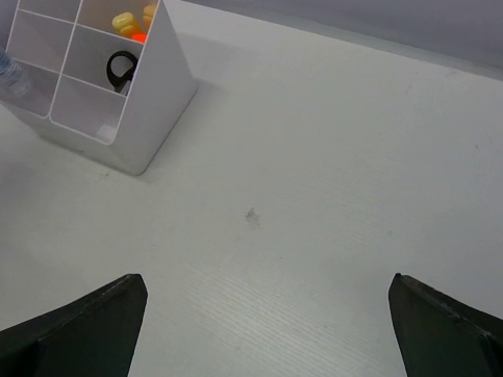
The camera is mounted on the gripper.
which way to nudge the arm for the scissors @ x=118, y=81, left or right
Pretty sure it's left.

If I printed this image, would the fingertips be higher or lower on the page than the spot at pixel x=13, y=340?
The fingertips are higher in the image.

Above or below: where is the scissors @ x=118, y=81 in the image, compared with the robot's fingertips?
The scissors @ x=118, y=81 appears above the robot's fingertips in the image.

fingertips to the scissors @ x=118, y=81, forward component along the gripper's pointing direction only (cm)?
Roughly 33.8cm.

